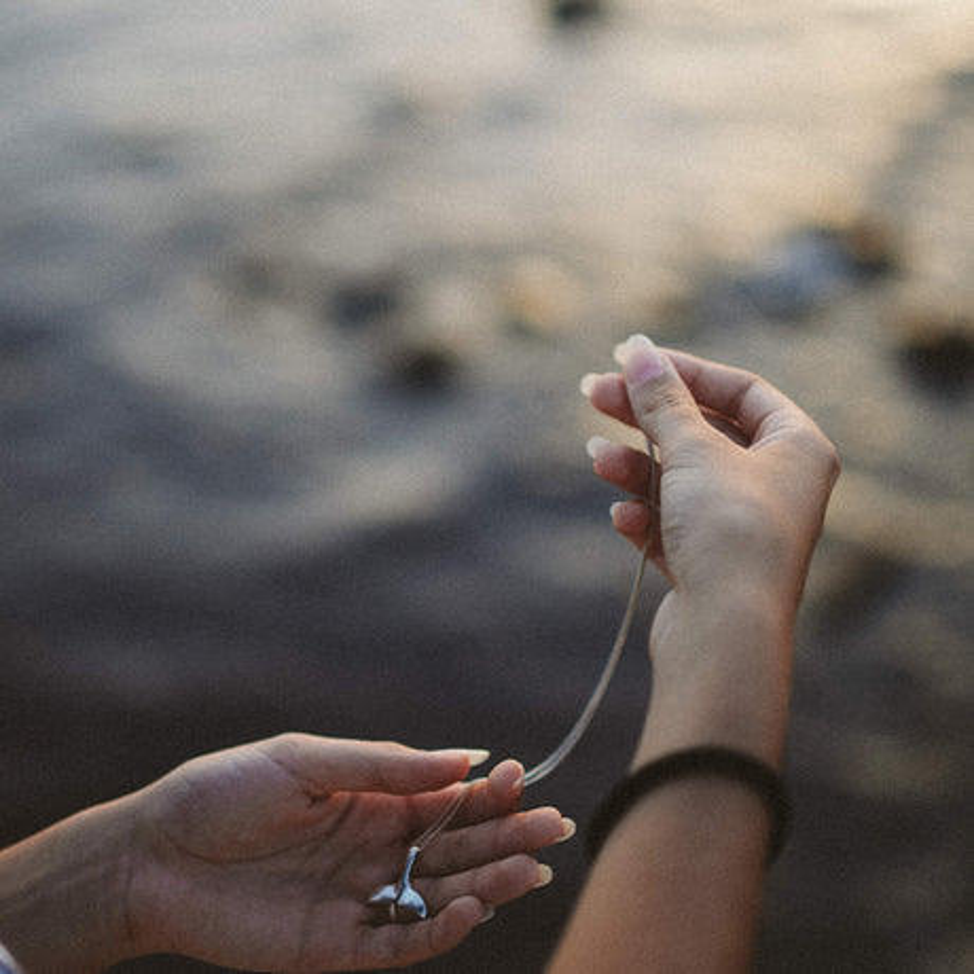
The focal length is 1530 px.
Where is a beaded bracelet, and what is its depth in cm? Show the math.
Location: (695, 769)
Endpoints: (604, 799), (782, 782)
Size in pixels = sqrt((782 - 604)**2 + (799 - 782)**2) = 179 px
Actual size ~ 6.3 cm
Distance = focal length * actual size / size in pixels = 1530 * 6.3 / 179 = 53.8 cm
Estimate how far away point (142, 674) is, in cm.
74.7
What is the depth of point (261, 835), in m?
0.643
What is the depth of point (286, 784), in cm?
64.0
